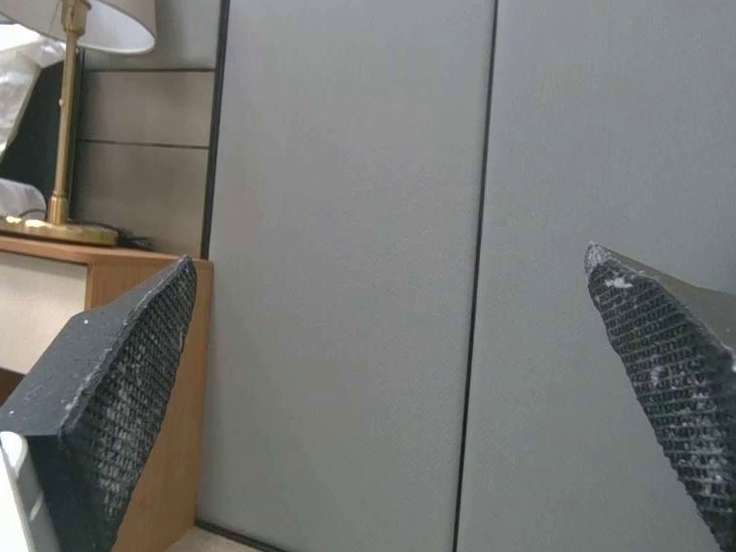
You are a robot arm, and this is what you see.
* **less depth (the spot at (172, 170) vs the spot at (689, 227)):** the spot at (689, 227)
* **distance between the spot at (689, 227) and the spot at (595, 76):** 18.0 cm
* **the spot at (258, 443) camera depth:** 89.6 cm
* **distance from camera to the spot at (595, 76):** 59.8 cm
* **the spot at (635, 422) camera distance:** 64.8 cm
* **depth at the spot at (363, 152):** 72.3 cm
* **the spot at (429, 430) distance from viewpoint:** 76.2 cm
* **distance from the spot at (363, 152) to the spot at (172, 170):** 39.2 cm
